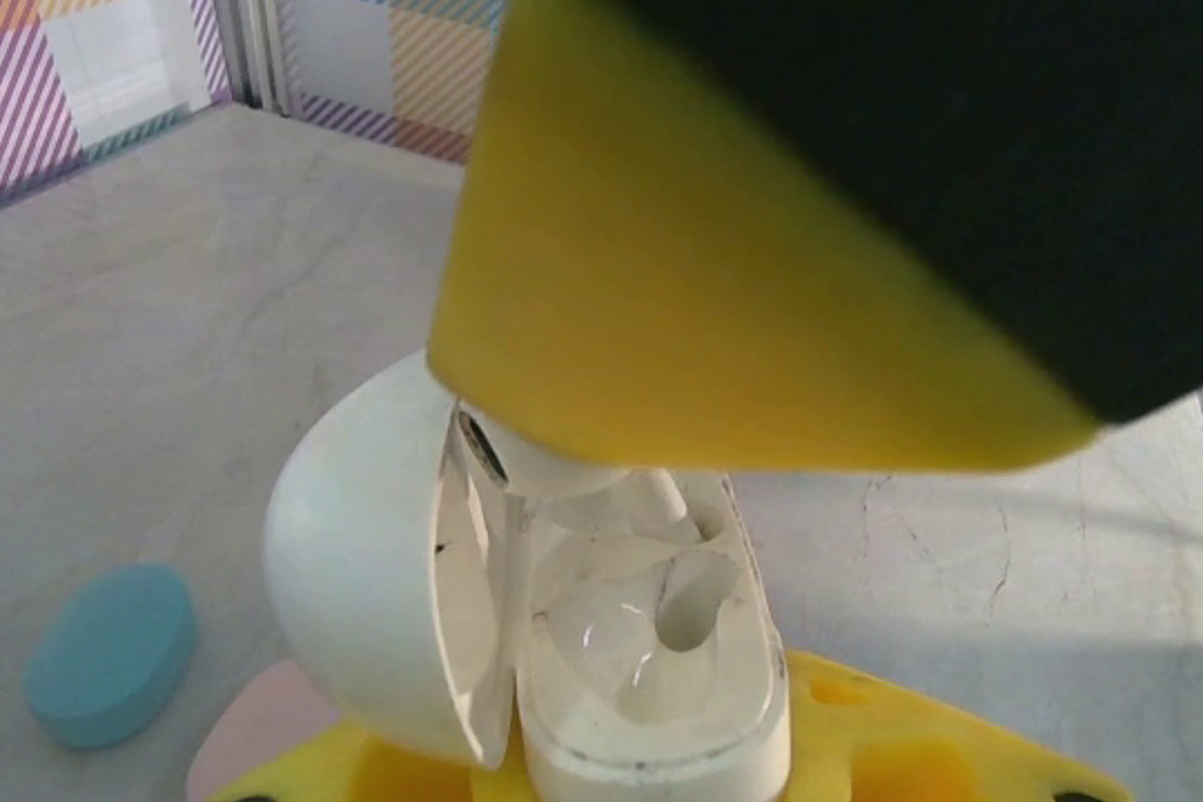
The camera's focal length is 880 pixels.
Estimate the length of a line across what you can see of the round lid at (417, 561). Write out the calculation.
Real size ~ 1.8 cm
Edges: (266, 571), (501, 557)
Size in pixels = sqrt((501 - 266)**2 + (571 - 557)**2) = 235 px
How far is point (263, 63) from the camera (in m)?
0.707
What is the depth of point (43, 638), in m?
0.281
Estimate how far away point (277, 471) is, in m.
0.383
